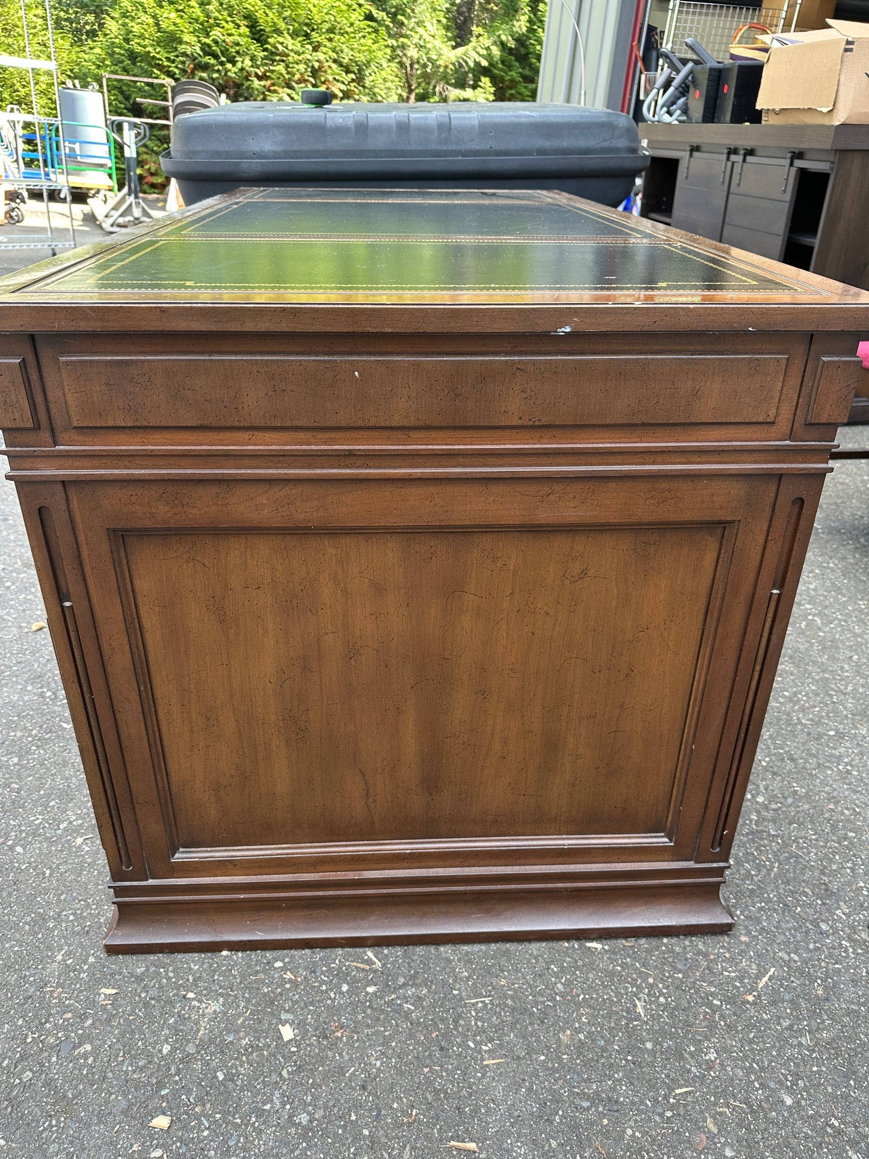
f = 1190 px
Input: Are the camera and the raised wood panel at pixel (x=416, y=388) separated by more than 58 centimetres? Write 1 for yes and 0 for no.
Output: 1
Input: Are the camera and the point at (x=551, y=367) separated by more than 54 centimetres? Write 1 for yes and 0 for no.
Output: 1
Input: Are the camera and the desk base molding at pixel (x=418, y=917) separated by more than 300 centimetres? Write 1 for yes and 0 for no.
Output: 0
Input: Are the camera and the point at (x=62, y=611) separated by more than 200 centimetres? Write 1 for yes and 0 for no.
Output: 0
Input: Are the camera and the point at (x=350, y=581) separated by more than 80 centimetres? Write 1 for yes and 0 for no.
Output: 1
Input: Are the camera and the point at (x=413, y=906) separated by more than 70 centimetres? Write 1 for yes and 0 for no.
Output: 1
